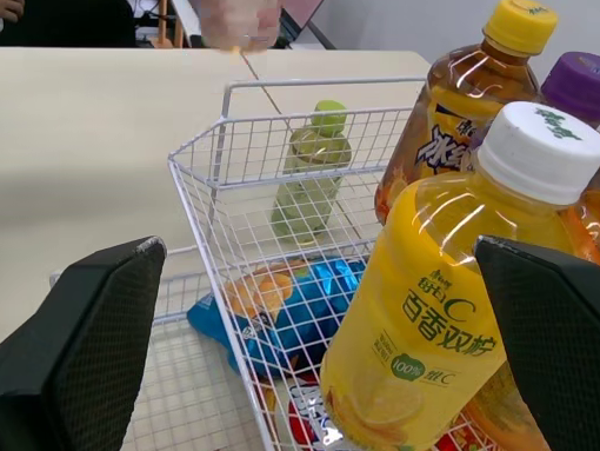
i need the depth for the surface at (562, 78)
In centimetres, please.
20.1 cm.
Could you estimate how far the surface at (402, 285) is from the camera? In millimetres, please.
163 mm.
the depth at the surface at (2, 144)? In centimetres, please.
51.1 cm.
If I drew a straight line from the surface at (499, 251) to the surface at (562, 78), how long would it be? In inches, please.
5.7 in.
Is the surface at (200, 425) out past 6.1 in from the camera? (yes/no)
Yes.
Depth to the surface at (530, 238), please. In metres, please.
0.146 m.
